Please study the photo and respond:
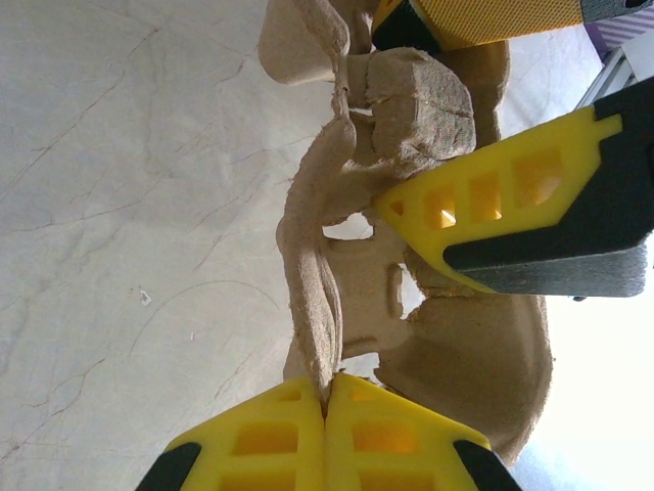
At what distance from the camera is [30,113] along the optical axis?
0.674ft

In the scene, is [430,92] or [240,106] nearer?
[430,92]

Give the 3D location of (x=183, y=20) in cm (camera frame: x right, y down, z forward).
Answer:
(-8.7, -14.2, 25.0)

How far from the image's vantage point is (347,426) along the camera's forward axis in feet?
0.223

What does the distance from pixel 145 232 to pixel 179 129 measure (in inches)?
2.61

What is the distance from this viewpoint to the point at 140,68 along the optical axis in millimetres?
235

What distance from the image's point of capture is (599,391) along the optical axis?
1.459 ft

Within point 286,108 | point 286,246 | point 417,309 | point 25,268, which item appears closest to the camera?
point 286,246

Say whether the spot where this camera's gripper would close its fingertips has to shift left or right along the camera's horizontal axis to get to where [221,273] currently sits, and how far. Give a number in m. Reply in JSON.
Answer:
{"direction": "left", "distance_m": 0.062}

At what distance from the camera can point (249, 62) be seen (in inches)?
10.62

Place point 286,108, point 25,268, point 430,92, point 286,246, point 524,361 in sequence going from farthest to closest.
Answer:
1. point 286,108
2. point 25,268
3. point 524,361
4. point 430,92
5. point 286,246

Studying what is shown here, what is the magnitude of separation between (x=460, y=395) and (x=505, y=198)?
8.2cm

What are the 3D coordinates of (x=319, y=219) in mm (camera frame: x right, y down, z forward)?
(0, -6, 83)

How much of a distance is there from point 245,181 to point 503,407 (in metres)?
0.195

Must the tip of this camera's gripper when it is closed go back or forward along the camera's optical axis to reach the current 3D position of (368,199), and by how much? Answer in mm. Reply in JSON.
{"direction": "forward", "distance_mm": 28}

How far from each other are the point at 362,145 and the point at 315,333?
0.049 metres

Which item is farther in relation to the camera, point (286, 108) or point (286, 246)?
point (286, 108)

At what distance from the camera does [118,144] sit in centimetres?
22.5

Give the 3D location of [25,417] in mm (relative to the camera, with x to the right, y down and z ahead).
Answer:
(-144, 83, 193)

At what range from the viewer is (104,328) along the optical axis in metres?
0.213

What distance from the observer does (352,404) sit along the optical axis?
7.6 centimetres

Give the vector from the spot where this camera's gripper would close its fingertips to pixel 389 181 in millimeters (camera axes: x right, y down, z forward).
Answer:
(18, -53, 20)

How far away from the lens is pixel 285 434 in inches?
2.78

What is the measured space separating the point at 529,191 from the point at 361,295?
0.243ft

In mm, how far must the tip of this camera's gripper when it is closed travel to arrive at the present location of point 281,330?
173

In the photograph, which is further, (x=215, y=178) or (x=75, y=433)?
(x=215, y=178)
